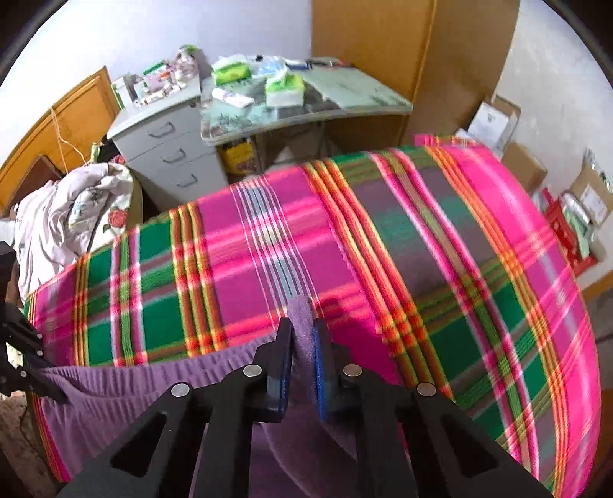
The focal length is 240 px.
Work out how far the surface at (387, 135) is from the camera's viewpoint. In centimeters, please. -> 81.1 centimeters.
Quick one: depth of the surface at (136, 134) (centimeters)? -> 61.2 centimeters.
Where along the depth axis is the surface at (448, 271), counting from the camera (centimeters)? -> 16.0 centimeters.
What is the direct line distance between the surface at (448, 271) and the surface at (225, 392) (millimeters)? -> 171 millimeters.
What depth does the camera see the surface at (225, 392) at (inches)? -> 2.5 inches.
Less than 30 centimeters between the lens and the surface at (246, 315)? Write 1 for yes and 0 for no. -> 1
